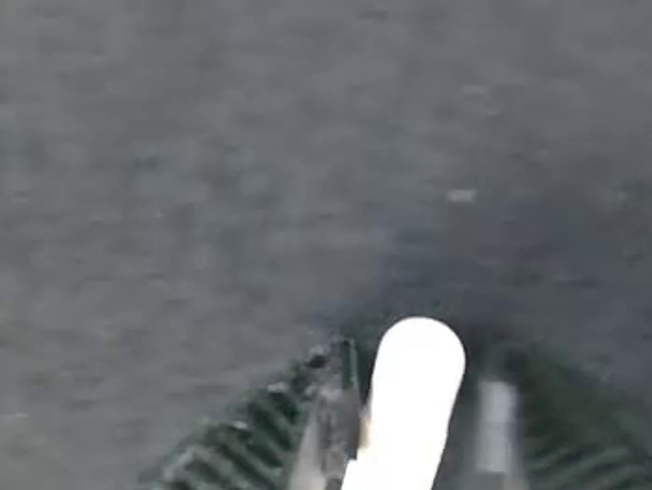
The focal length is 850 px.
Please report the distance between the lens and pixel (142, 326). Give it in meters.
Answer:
0.117
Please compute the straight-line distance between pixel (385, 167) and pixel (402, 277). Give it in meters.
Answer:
0.015
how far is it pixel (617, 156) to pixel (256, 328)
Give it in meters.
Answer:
0.051
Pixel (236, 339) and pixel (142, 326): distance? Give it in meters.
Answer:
0.013
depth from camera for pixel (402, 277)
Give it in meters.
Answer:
0.107
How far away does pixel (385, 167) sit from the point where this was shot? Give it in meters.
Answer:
0.100
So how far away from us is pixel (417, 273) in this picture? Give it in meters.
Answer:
0.106
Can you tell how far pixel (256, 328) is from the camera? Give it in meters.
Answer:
0.114
